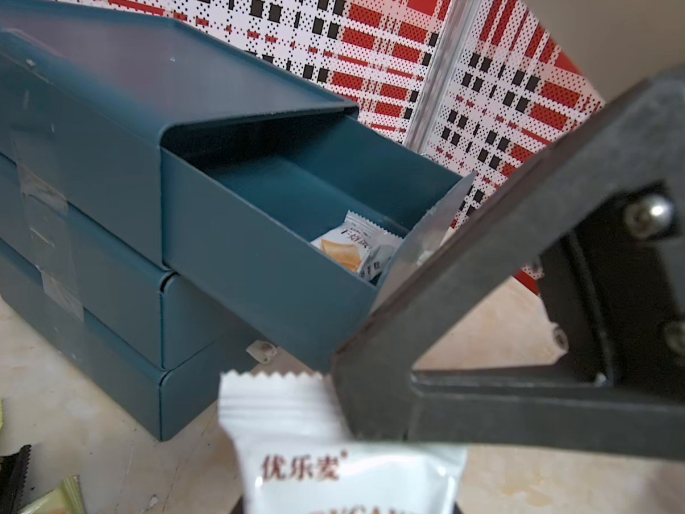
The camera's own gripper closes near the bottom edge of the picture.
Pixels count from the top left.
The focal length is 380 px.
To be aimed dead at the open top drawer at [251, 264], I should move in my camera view up.
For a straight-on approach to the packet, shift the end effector 0.1 cm to the right and 2.6 cm up.
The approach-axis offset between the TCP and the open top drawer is 9.6 cm.
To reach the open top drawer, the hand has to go left.
